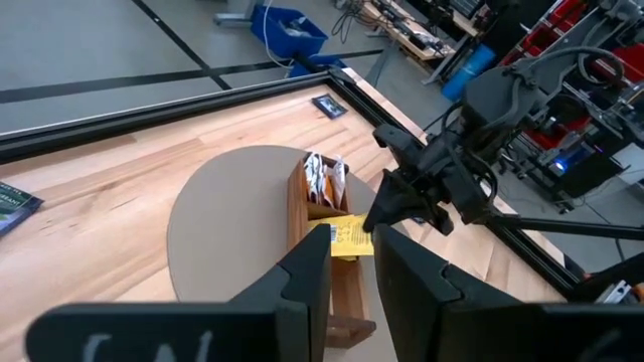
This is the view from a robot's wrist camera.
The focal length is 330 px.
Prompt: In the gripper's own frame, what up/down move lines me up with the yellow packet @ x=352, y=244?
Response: 5.8 in down

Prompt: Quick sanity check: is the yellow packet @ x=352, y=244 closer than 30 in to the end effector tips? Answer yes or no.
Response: yes

